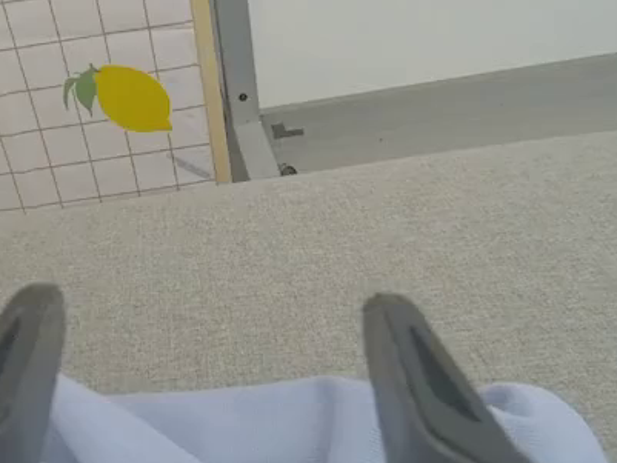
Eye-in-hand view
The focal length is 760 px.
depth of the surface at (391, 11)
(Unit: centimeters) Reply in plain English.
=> The surface at (391, 11) lies at roughly 104.1 cm from the camera.
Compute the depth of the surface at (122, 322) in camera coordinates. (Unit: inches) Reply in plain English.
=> The camera sees the surface at (122, 322) at a depth of 11.6 in.
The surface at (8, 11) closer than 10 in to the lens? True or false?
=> false
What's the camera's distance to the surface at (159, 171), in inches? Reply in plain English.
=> The z-distance from the camera to the surface at (159, 171) is 35.5 in.
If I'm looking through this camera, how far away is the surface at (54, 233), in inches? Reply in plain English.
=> In camera coordinates, the surface at (54, 233) has a depth of 14.2 in.
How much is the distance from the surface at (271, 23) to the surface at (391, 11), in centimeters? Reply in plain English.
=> The segment joining the surface at (271, 23) and the surface at (391, 11) has a length of 16.0 cm.
